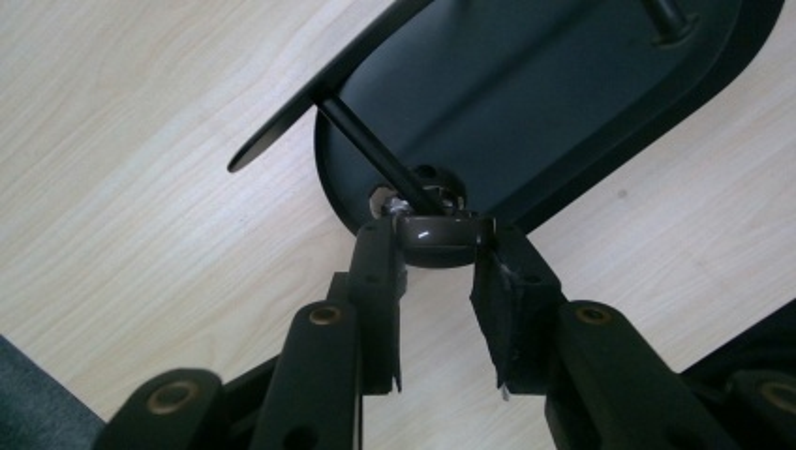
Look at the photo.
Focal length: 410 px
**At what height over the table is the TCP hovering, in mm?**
162 mm

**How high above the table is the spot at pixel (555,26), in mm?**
0 mm

